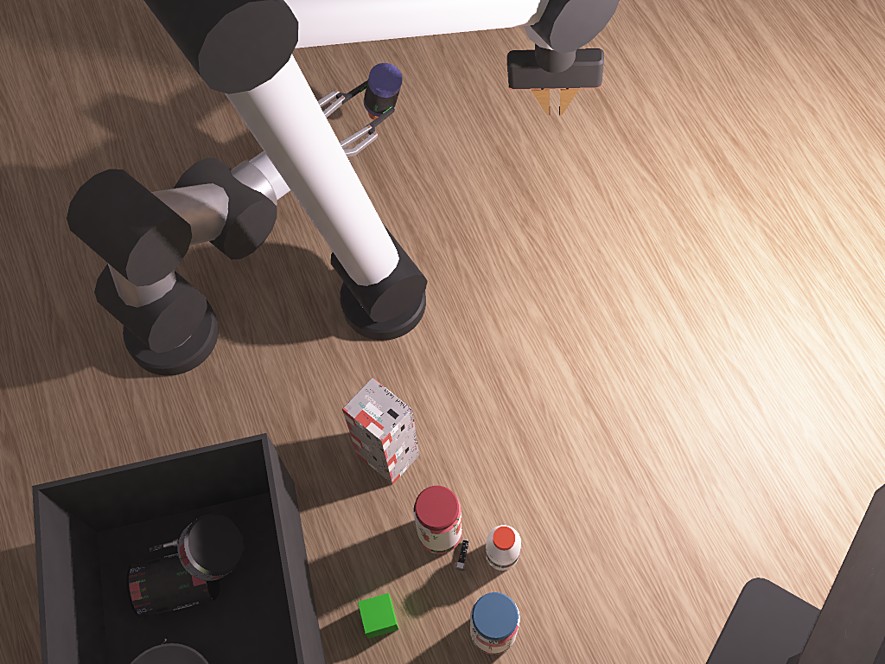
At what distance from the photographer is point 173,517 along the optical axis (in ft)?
4.78

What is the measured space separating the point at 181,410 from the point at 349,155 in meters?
0.48

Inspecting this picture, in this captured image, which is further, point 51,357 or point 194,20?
point 51,357

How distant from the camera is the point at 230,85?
921mm

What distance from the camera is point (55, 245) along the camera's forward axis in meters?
1.66

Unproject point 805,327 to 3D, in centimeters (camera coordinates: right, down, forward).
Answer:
(57.1, -0.7, 156.1)

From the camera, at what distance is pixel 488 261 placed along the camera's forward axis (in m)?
1.63

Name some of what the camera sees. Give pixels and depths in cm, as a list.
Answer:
- bottle (382, 89): 157.7 cm

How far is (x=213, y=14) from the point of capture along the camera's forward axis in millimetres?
857

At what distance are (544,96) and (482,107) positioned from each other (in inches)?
15.21

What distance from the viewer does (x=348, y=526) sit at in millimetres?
1445

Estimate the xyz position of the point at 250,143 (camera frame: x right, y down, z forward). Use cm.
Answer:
(-33.7, -32.9, 174.1)

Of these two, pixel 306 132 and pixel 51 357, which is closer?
pixel 306 132

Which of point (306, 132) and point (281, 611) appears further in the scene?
point (281, 611)

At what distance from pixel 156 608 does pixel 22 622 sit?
21.3cm

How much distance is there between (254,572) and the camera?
4.651ft

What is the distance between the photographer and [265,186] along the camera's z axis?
151.8 cm

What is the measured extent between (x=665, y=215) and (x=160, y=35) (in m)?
0.98
